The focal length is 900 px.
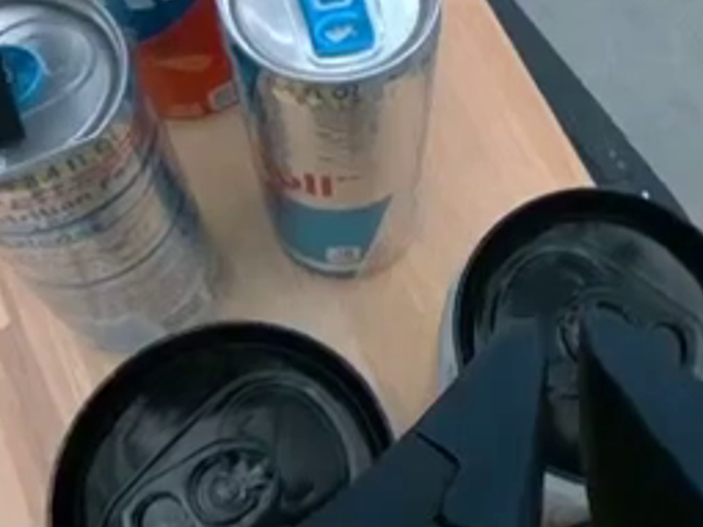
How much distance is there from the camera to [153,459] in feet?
0.498

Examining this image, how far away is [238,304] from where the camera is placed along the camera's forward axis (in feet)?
1.055

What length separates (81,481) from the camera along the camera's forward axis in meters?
0.151

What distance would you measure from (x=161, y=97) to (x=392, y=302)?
10.8 cm

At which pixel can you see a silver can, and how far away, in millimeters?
(26, 177), 196 millimeters

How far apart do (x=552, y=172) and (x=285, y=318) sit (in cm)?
11.3

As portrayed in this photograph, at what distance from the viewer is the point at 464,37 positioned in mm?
358

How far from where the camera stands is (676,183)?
1.413 metres

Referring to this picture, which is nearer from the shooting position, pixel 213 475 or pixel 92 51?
pixel 213 475

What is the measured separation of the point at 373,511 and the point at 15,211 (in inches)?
6.37

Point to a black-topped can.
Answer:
(602,282)

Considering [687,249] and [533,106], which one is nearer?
[687,249]

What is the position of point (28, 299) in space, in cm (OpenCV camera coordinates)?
(-15.9, 1.7, 48.0)

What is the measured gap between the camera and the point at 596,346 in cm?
9.6

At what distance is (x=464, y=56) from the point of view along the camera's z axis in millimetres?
354

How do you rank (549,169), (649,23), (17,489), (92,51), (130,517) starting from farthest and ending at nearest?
(649,23) → (17,489) → (549,169) → (92,51) → (130,517)

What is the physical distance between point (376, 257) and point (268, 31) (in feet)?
0.382

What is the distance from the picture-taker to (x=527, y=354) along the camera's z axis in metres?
0.093

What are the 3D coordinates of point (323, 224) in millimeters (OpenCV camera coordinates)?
(-7, -12, 276)
